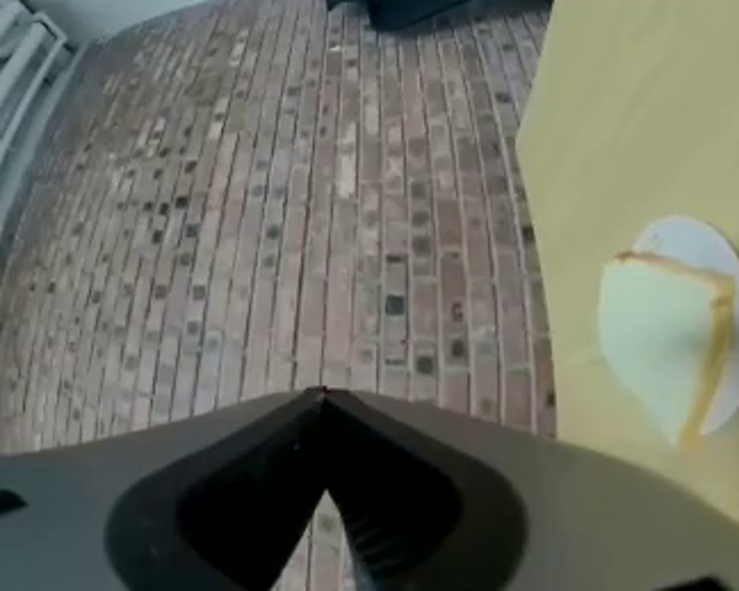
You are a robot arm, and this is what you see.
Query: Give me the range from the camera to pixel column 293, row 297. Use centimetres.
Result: 77.4 cm.
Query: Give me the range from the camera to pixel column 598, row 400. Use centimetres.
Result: 37.0 cm.
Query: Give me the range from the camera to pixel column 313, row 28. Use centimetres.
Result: 95.8 cm.
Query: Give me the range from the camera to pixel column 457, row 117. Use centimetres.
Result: 81.6 cm.
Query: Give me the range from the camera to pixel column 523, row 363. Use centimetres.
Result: 69.1 cm.
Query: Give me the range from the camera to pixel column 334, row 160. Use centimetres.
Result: 83.4 cm.
